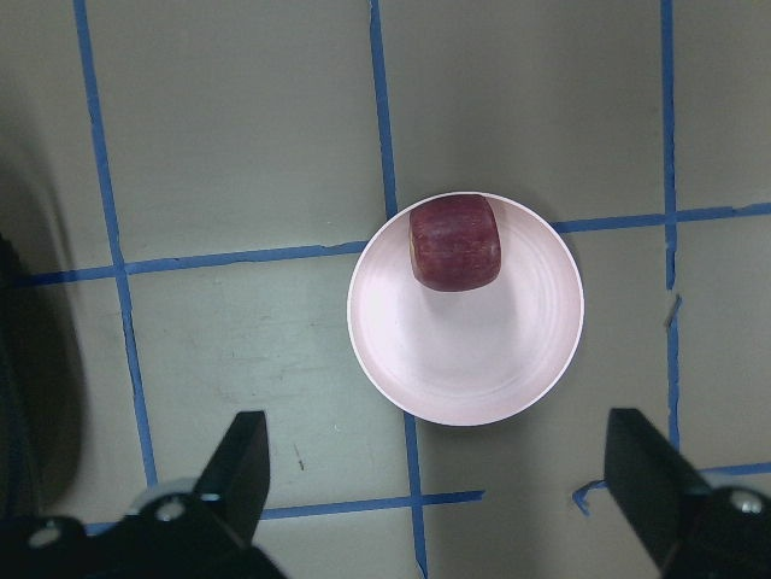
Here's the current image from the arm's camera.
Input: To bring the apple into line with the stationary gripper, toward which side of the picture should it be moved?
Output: Left
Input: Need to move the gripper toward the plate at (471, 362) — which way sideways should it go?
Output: Right
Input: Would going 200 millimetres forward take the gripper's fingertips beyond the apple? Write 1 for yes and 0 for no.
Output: 0
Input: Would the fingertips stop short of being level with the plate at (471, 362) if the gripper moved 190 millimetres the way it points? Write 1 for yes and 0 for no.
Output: 1
